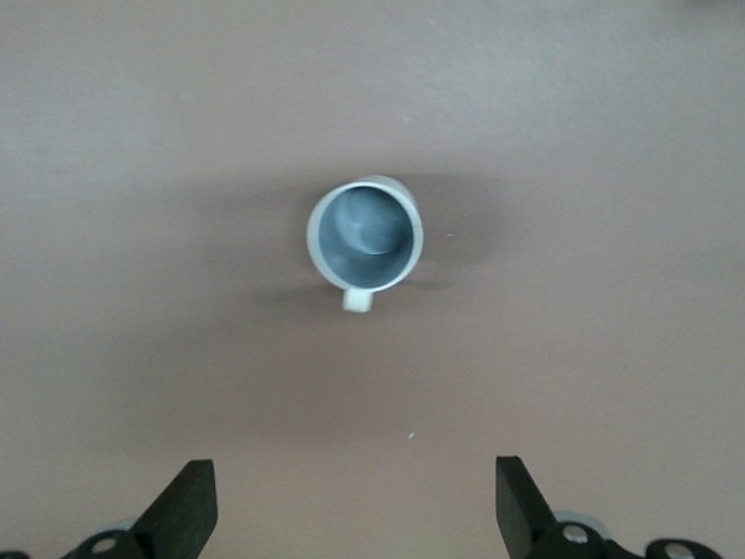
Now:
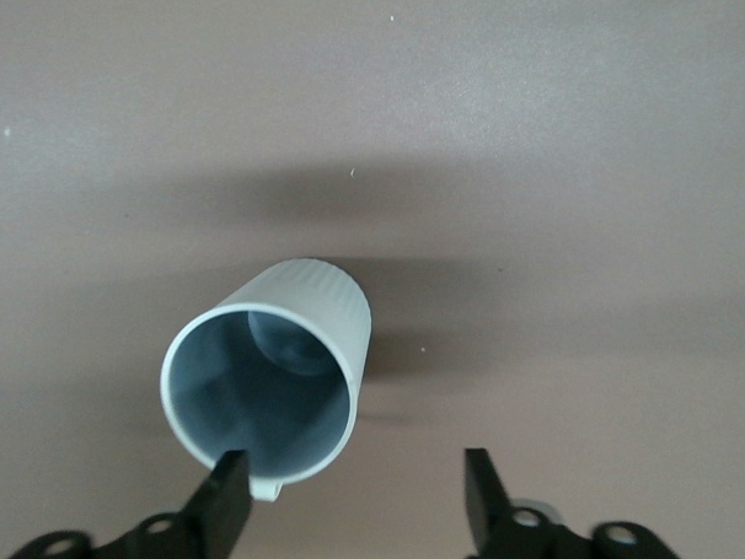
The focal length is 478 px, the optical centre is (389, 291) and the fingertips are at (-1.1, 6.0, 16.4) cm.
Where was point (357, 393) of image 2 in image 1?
[420, 234]
